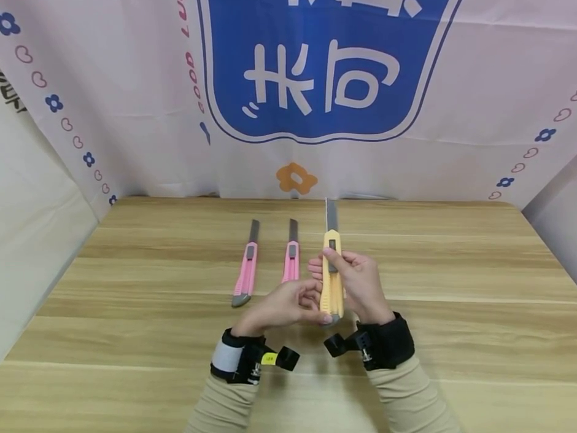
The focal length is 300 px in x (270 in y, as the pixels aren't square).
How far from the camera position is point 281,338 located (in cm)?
49.5

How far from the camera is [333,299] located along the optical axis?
1.426 feet

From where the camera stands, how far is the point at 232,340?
14.59 inches

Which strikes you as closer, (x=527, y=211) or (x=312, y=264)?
(x=312, y=264)

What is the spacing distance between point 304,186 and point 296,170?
0.05 meters

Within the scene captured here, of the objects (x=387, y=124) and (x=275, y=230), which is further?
(x=275, y=230)

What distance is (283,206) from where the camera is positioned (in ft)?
2.39

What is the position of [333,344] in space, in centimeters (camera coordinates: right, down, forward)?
(6.1, 19.1, 39.6)

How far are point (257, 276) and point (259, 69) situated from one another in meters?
0.41

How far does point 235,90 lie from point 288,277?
390 mm

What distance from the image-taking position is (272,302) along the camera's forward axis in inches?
15.63

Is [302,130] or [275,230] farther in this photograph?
[275,230]

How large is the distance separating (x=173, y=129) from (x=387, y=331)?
56.6cm

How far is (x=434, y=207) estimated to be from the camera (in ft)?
2.38

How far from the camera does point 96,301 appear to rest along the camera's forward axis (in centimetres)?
54.7

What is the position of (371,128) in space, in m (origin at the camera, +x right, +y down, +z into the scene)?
(0.165, -0.193, 0.587)

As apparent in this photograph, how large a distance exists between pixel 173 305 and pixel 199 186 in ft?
1.11

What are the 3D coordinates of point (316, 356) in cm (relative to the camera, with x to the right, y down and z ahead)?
(4.5, 24.9, 47.2)

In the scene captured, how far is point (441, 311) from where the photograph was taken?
20.60 inches

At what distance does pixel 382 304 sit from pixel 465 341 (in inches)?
8.75

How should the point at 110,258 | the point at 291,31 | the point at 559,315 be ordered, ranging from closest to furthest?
1. the point at 291,31
2. the point at 559,315
3. the point at 110,258

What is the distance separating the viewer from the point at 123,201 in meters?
0.75

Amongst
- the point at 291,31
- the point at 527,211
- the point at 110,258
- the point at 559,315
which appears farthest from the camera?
the point at 527,211
